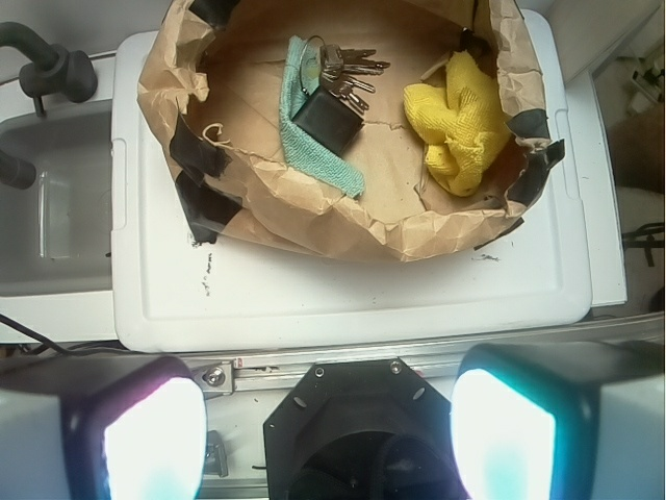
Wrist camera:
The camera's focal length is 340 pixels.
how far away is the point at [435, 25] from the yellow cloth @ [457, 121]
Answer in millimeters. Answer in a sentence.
The distance from the yellow cloth @ [457, 121] to the point at [435, 25] is 119 mm.
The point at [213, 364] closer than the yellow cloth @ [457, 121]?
no
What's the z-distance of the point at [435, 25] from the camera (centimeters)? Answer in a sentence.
Measured from the camera, the point at [435, 25] is 29.7 cm away.
